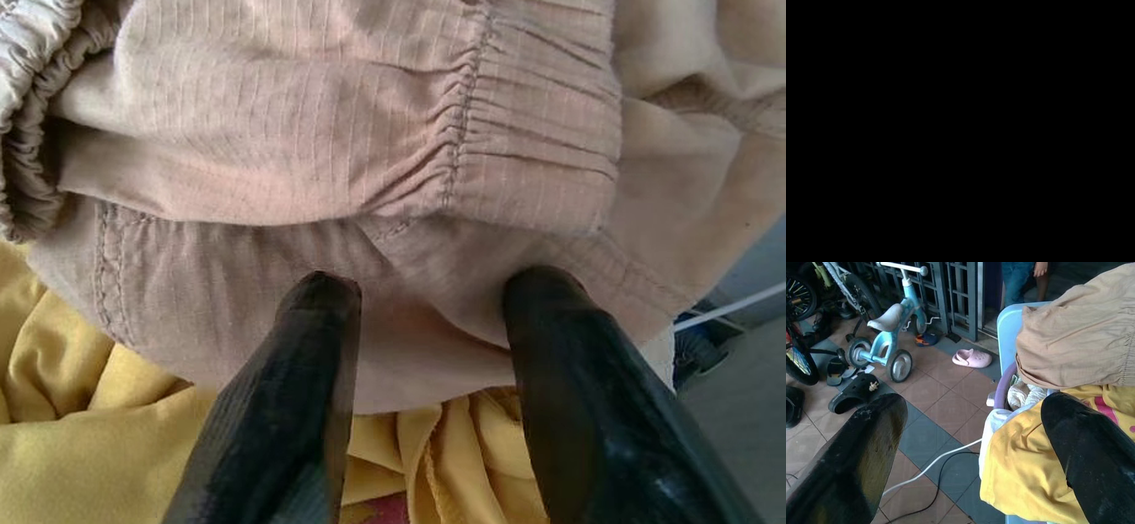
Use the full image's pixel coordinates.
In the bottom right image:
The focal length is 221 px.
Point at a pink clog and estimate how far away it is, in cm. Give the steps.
Pixel: (972, 357)
Edge pixels: (954, 355), (991, 361)
Size in the image = √((991 - 954)² + (361 - 355)²) = 37 px
Actual size ≈ 20.4 cm
Depth = focal length · actual size / size in the image = 221 · 20.4 / 37 = 121.8 cm
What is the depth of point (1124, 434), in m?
0.065
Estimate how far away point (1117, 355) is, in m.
0.225
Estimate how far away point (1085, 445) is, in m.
0.069
